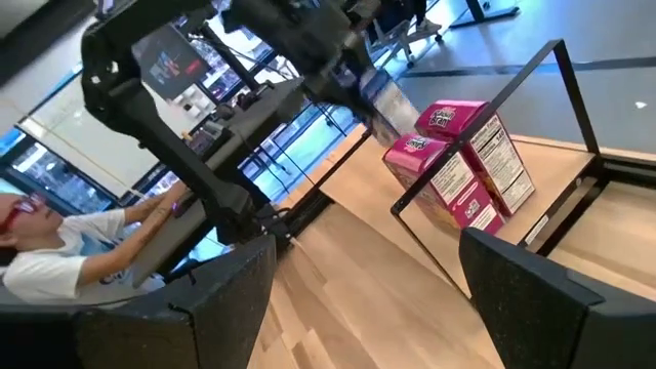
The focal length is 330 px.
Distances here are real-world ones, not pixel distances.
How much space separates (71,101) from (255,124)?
7.774 ft

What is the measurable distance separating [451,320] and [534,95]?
1951 mm

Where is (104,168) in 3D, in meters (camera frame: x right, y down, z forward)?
(-1.876, -0.134, 2.684)

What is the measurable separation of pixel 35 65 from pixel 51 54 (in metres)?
0.142

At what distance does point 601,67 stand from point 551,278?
2.192 m

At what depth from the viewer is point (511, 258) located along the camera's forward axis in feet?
0.262

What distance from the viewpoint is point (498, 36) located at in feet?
8.557

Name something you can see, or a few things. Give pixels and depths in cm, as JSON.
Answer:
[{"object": "person", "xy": [42, 255], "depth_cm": 107.0}]

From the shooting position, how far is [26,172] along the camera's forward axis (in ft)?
8.443

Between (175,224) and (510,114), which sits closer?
(175,224)

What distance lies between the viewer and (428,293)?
1.307ft

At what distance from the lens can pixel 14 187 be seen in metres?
2.572

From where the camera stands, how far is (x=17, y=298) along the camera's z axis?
1018 mm

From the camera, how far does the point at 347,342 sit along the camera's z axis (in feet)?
1.382

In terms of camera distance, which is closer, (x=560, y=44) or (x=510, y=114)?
(x=560, y=44)

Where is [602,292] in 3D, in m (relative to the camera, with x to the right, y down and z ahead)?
(0.052, 0.021, 0.064)

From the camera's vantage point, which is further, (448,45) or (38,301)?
(448,45)

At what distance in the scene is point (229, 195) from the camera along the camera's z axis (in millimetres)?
600
